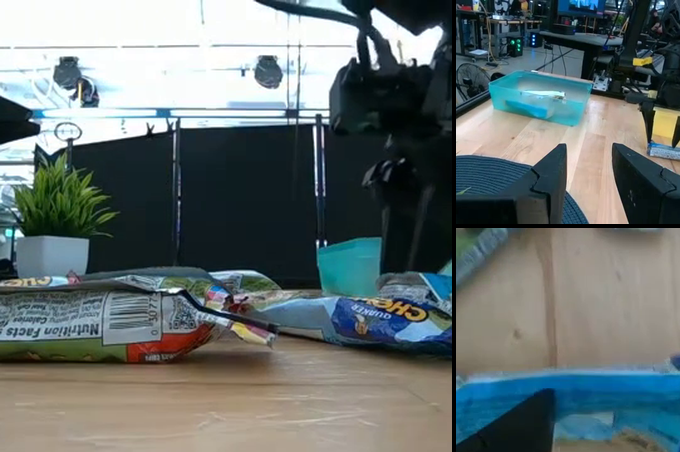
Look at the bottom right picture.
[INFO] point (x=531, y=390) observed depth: 11.0 centimetres
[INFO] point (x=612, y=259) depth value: 13.5 centimetres
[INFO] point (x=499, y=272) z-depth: 14.0 centimetres
